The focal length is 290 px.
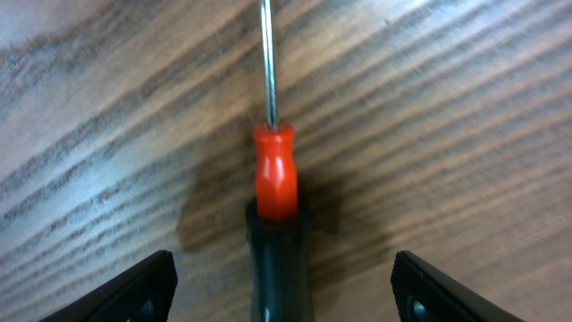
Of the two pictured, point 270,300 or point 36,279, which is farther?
point 36,279

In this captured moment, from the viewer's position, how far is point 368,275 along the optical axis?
4.34 inches

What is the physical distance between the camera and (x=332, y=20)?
0.067m

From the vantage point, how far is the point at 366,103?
7.7cm

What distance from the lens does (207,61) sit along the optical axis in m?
0.070

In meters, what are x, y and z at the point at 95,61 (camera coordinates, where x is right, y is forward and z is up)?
(-0.046, 0.069, 0.024)

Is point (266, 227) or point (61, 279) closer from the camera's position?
point (266, 227)

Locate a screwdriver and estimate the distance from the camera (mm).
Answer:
(274, 179), 71 mm

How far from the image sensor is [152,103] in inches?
2.96

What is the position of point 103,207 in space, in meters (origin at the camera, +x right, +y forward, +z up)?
(-0.058, 0.091, -0.014)

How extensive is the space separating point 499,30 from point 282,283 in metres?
0.084

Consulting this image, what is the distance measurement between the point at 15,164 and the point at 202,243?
5.9 centimetres

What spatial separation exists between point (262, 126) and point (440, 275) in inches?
2.33

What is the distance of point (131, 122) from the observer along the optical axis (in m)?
0.078

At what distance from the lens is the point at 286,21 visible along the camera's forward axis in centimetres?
6.7

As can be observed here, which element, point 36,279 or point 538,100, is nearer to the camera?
point 538,100

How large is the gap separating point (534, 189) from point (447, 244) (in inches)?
1.30

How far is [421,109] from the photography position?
7.9 centimetres
